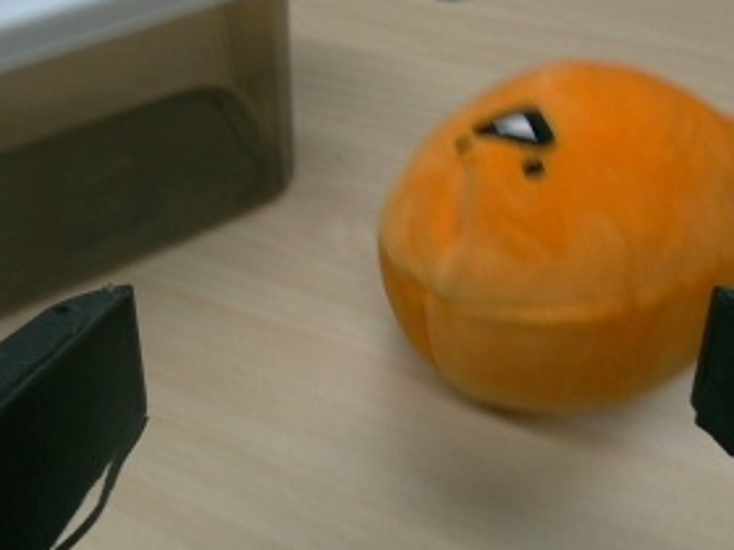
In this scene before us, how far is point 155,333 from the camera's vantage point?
253 millimetres

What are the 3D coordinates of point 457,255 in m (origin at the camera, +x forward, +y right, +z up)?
(0.165, 0.026, 0.006)

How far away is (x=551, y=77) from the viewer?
0.177m

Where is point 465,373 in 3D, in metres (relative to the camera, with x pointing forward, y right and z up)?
(0.183, 0.032, -0.031)

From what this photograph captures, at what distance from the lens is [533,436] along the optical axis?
0.222 m

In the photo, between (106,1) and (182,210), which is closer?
(106,1)

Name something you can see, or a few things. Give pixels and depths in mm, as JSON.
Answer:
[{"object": "plush", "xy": [583, 237], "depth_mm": 152}]

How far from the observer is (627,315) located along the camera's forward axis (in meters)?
0.157

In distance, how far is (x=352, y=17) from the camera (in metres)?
0.415

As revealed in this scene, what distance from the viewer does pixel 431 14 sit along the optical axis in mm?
414

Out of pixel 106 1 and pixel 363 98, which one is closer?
pixel 106 1

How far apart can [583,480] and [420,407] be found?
0.065m

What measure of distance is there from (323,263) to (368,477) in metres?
0.104

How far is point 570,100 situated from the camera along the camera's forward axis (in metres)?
0.167

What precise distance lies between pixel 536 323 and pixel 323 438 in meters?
0.103

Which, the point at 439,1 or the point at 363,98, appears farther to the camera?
the point at 439,1

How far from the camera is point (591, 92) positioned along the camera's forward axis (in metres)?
0.167

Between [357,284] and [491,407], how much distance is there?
0.269 feet
